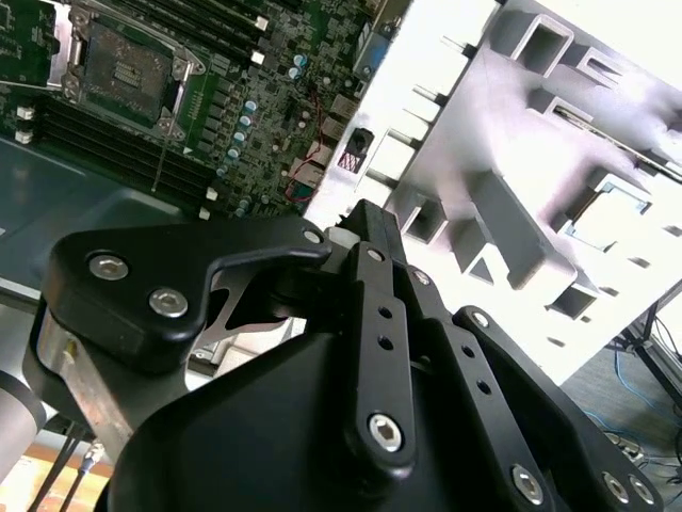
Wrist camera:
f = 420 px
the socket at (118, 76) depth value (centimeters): 31.1
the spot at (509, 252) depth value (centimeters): 28.0
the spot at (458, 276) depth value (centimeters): 42.2
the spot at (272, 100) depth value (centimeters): 31.9
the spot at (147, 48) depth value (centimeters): 30.0
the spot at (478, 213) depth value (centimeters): 38.1
